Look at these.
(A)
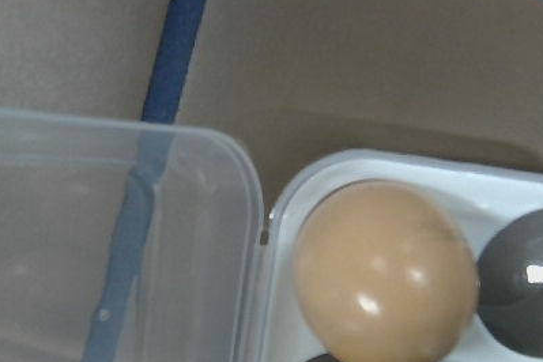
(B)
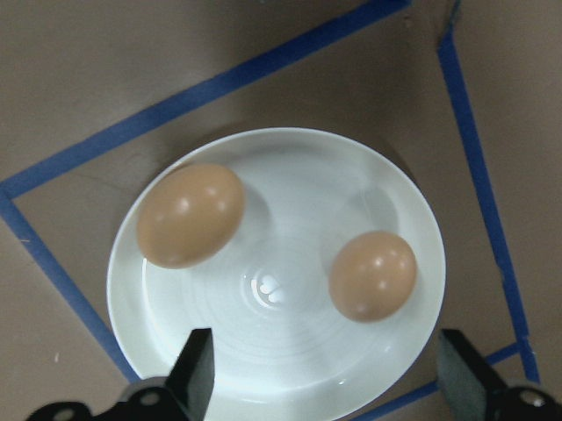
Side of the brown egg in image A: right.
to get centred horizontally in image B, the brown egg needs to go right.
